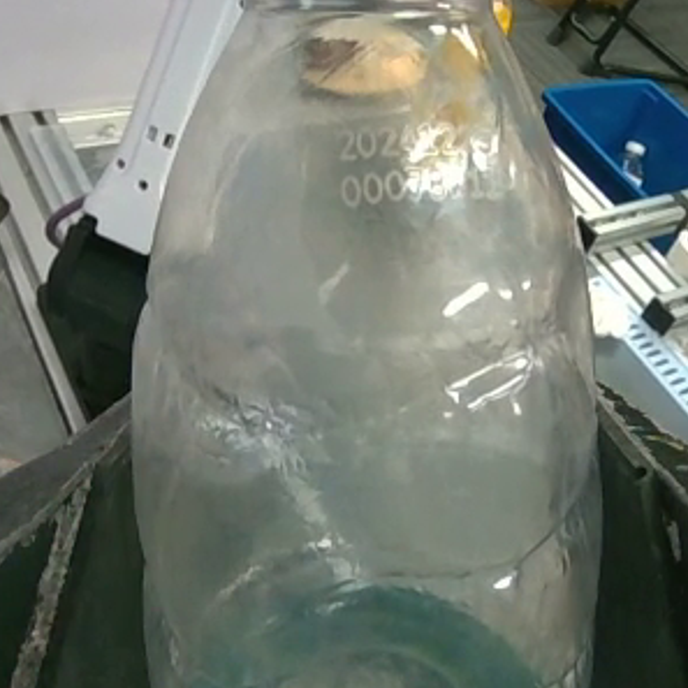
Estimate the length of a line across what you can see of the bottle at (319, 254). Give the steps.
Real span ≈ 4.6 cm
Edge pixels: (154, 254), (580, 254)
Span in the image = 580 - 154 = 426 px
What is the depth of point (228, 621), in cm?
9.1
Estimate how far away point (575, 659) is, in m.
0.098
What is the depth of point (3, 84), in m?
0.780
